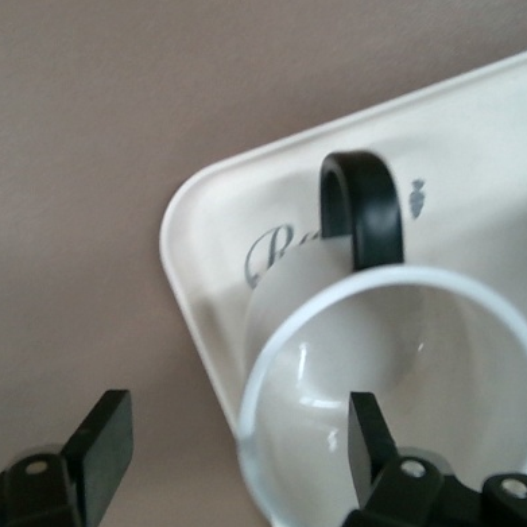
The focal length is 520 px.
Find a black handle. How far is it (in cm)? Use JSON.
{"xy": [361, 208], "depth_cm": 15.4}
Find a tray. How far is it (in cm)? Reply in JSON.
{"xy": [487, 148], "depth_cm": 22.8}
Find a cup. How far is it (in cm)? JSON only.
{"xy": [343, 320], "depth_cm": 23.5}
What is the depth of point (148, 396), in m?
0.24
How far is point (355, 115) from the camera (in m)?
0.22
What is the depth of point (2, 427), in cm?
23.6
